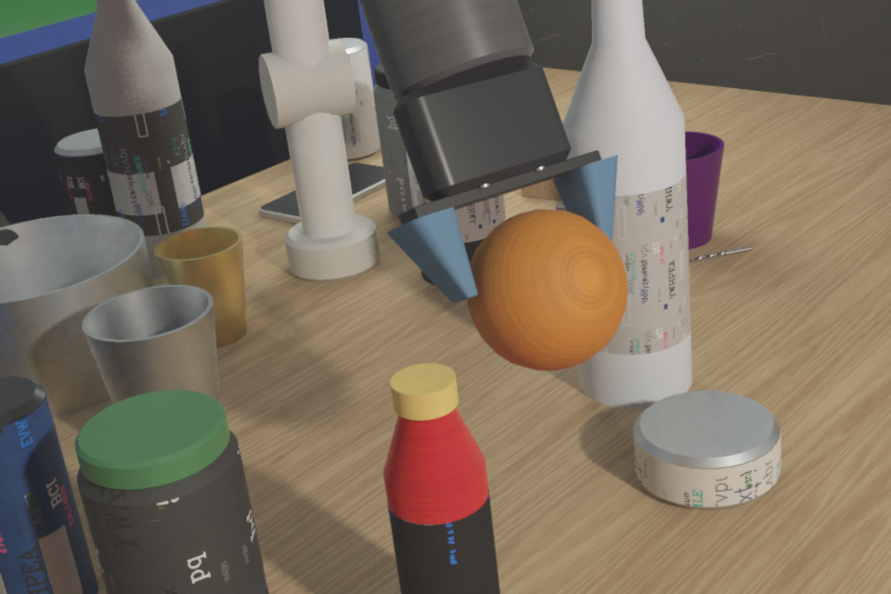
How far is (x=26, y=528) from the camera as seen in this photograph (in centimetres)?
65.7

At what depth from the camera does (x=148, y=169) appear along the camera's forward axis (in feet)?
3.586

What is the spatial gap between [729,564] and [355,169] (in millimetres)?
749

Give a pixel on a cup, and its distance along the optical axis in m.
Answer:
(210, 273), 0.955 m

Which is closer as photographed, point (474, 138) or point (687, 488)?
point (474, 138)

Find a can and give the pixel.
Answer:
(707,449)

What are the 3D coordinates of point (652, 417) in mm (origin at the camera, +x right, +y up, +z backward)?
(124, -72, -756)

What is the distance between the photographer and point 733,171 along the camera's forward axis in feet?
4.014

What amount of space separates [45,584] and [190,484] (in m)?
0.149

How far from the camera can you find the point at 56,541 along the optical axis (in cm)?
66.9

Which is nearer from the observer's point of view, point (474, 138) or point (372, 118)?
point (474, 138)

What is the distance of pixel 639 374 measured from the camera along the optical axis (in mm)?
825

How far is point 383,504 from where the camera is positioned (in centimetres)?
76.5

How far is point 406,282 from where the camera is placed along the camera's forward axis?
1.064 metres

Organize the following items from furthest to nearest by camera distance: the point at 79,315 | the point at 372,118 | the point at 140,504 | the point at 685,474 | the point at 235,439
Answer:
the point at 372,118 > the point at 79,315 > the point at 685,474 > the point at 235,439 > the point at 140,504

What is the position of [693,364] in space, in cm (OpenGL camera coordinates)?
(17.3, -4.7, -88.2)

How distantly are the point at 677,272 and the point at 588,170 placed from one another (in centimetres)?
20.4

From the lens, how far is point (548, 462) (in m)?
0.787

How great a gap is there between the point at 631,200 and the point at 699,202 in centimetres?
28.5
